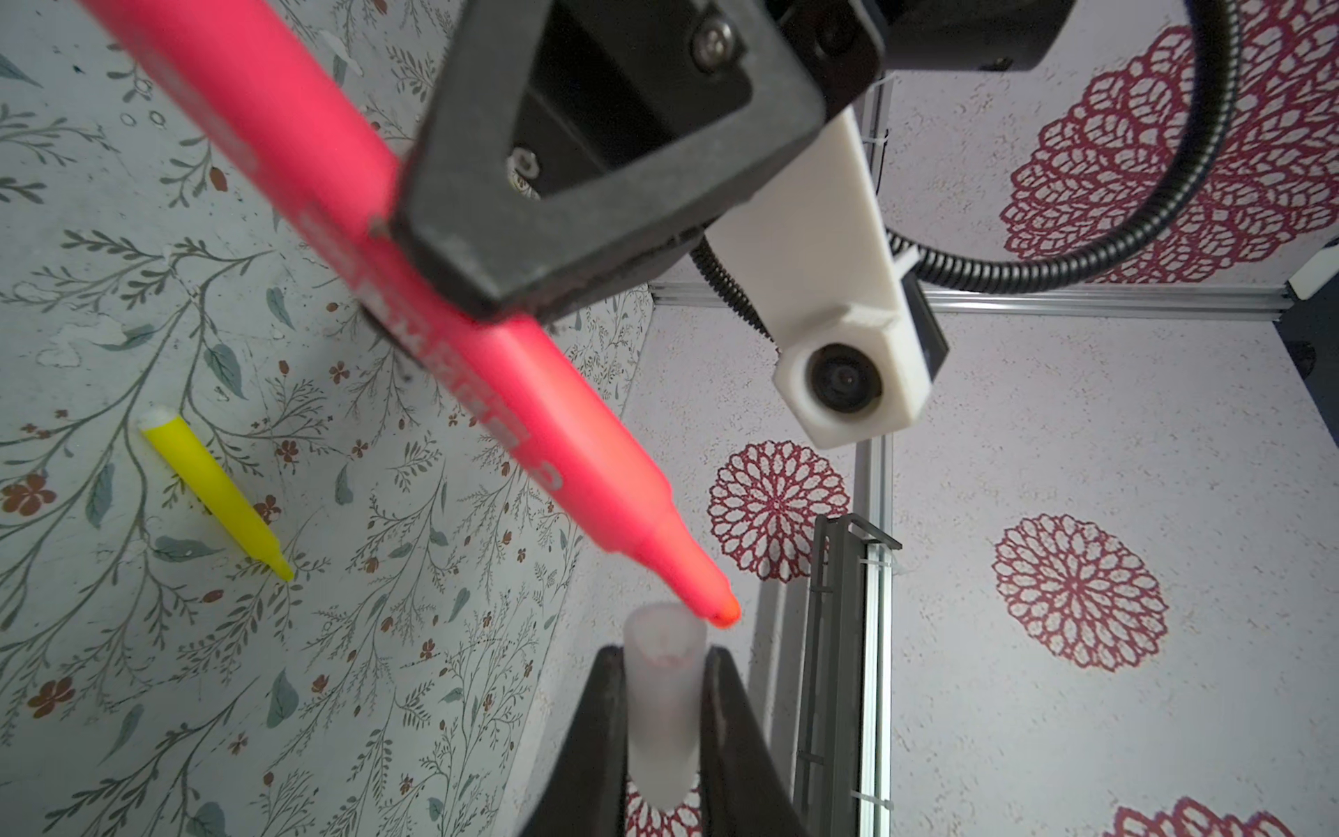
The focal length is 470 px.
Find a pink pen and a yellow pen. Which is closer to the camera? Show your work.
Pink pen: at (220, 50), depth ≈ 4.8 cm
Yellow pen: at (164, 428), depth ≈ 23.4 cm
Depths: 4.8 < 23.4
Closer to the camera: pink pen
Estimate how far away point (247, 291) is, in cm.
27.2
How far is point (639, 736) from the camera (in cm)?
6.9
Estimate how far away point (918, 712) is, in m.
0.544
